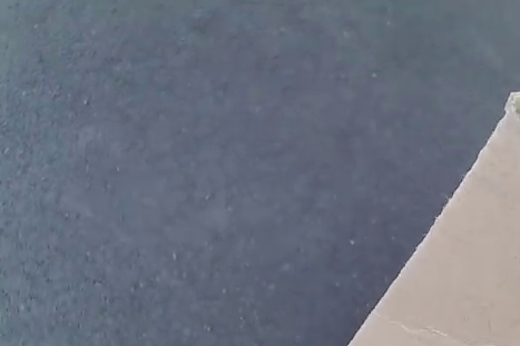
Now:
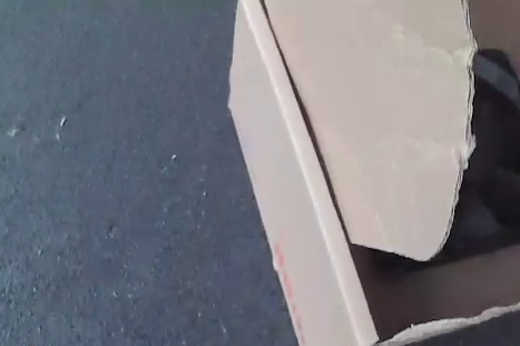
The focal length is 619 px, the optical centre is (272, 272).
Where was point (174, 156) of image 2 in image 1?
out of view
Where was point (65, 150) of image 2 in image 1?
out of view
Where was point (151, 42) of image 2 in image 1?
[208, 312]
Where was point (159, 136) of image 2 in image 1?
out of view
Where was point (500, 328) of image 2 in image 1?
out of view
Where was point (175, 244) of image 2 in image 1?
out of view
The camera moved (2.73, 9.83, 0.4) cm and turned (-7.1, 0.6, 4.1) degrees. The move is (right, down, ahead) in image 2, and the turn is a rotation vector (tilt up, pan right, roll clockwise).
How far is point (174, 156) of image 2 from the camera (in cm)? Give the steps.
Match in image 1: out of view, so can't triangulate
Depth ~ 26.5 cm
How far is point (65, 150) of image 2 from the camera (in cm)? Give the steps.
Match in image 1: out of view, so can't triangulate
Depth ~ 26.0 cm
